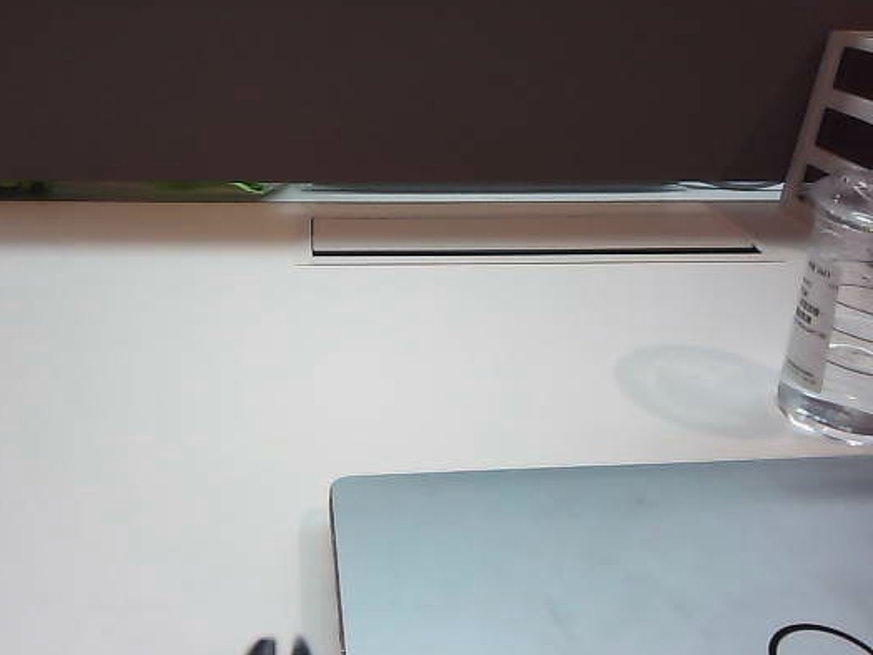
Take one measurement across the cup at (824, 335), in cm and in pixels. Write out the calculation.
Actual size ≈ 13.3 cm
Edge pixels: (824, 177), (824, 434)
Size in pixels = 434 - 177 = 257 px
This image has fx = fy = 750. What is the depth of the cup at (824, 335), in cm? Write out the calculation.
Distance = focal length · actual size / size in pixels = 750 · 13.3 / 257 = 38.8 cm
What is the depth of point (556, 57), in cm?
65.9
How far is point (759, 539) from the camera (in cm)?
30.1
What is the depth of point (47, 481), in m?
0.356
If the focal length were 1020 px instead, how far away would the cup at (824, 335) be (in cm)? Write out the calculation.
Distance = focal length · actual size / size in pixels = 1020 · 13.3 / 257 = 52.8 cm
